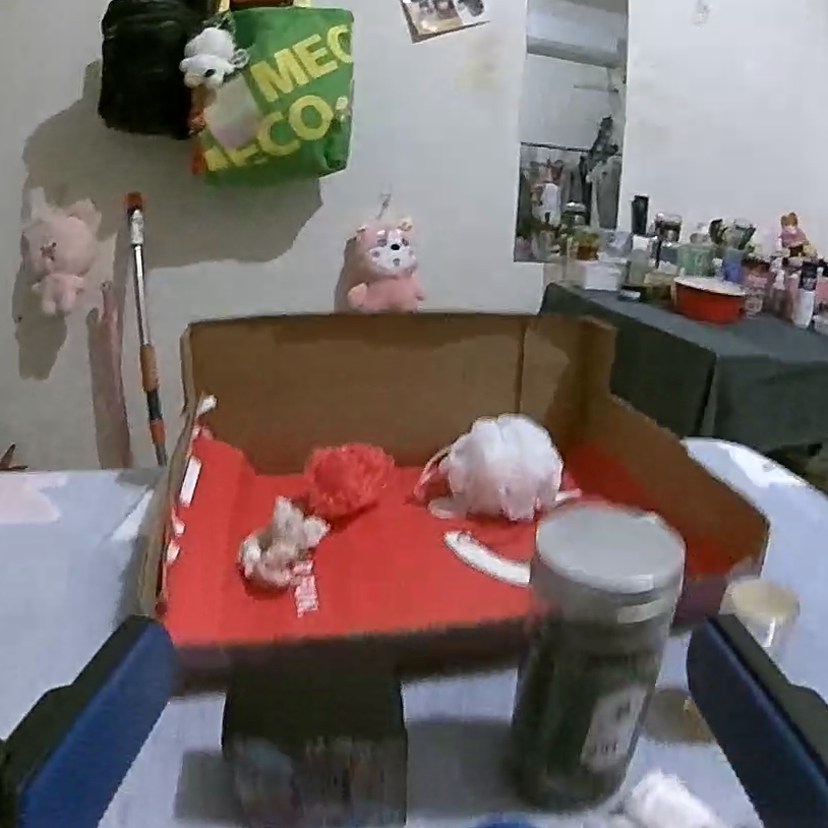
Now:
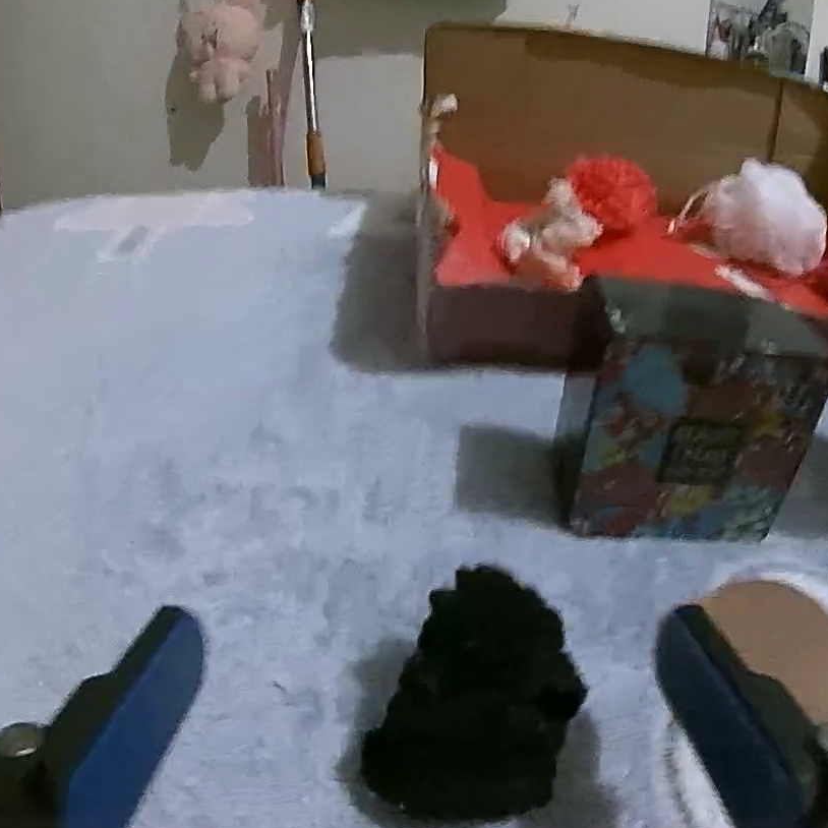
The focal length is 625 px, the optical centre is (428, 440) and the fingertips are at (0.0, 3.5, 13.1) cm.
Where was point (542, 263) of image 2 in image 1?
[266, 581]
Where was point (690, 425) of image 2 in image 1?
[303, 776]
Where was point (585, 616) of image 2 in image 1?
out of view
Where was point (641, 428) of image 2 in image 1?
[268, 780]
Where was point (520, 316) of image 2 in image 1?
[223, 661]
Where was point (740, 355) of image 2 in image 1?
[319, 744]
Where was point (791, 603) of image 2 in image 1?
out of view
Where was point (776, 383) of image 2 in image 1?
[357, 753]
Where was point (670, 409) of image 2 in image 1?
[284, 770]
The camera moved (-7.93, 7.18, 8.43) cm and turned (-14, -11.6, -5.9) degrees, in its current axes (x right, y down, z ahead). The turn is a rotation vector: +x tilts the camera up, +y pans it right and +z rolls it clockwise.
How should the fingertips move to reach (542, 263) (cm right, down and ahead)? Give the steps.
Match in image 1: (266, 581)
Lens distortion: too large to triangulate
Depth ≈ 29.5 cm
Right of the camera ≈ 5.6 cm
Down from the camera ≈ -8.7 cm
Offset = (right, down, depth) - fingertips = (5.6, -8.7, 29.5) - (0.0, 3.5, 13.1) = (5.6, -12.2, 16.4) cm
Is that point where the fingertips would close? no
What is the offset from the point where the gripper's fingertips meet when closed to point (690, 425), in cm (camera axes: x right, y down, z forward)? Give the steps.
Match in image 1: (303, 776)
Lens distortion: too large to triangulate
Depth ≈ 15.0 cm
Right of the camera ≈ 6.7 cm
Down from the camera ≈ -0.4 cm
Offset = (right, down, depth) - fingertips = (6.7, -0.4, 15.0) - (0.0, 3.5, 13.1) = (6.7, -3.9, 1.9) cm
Is that point where the fingertips would close? no
